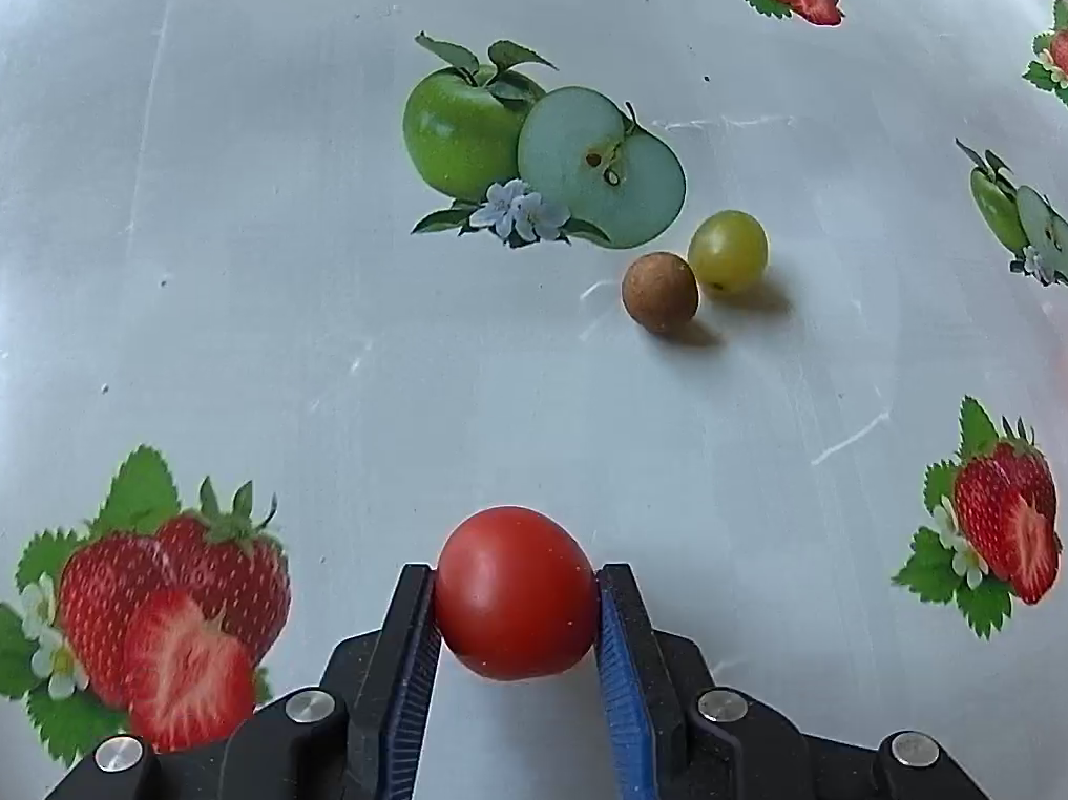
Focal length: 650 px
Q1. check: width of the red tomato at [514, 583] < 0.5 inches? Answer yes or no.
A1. No.

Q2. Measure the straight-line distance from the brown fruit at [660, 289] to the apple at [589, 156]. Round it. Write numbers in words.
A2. Two inches.

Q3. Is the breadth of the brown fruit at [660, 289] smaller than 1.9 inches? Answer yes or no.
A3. Yes.

